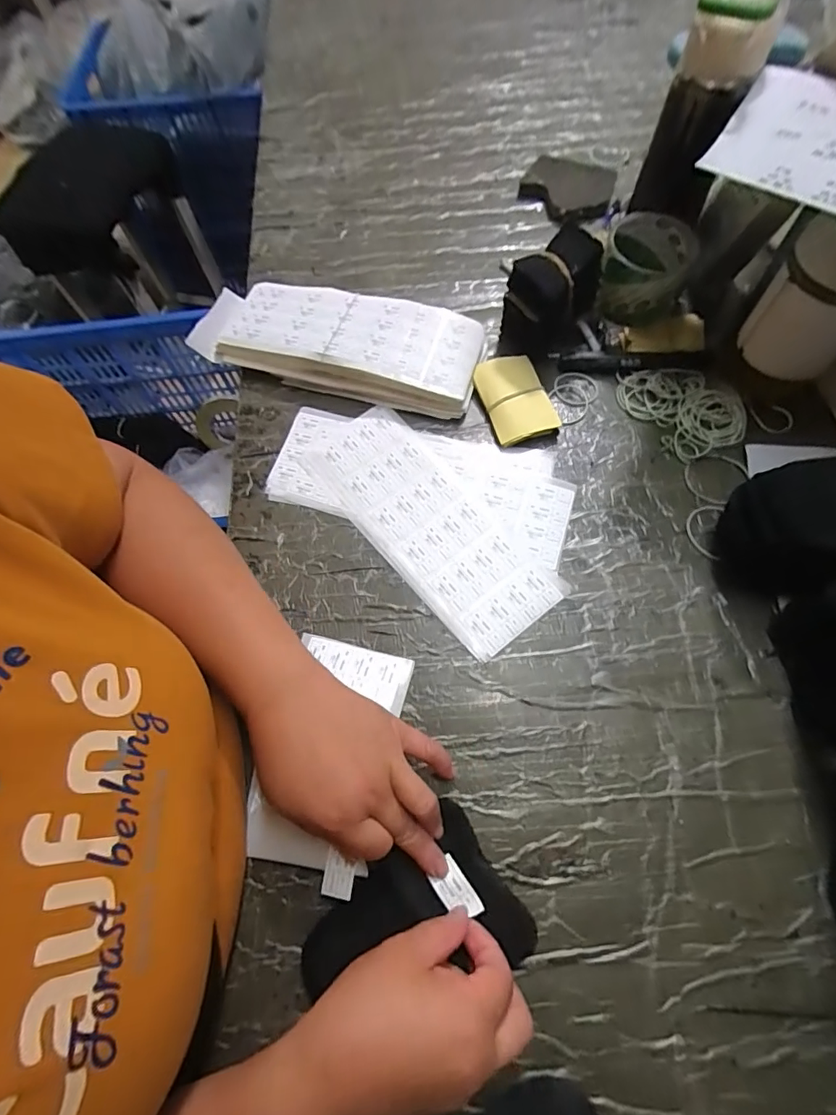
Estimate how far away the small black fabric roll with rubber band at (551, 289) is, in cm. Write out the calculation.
Opposite edges: (564, 224), (536, 358)
True span ~ 13.3 cm
Span in the image = sqrt((564 - 536)**2 + (358 - 224)**2) = 137 px
Focal length ~ 490 px
Depth = focal length * true span / span in the image = 490 * 13.3 / 137 = 47.6 cm
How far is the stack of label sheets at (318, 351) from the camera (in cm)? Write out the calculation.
Opposite edges: (195, 325), (473, 388)
True span ~ 29.5 cm
Span in the image = sqrt((473 - 195)**2 + (388 - 325)**2) = 285 px
Depth = focal length * true span / span in the image = 490 * 29.5 / 285 = 50.7 cm
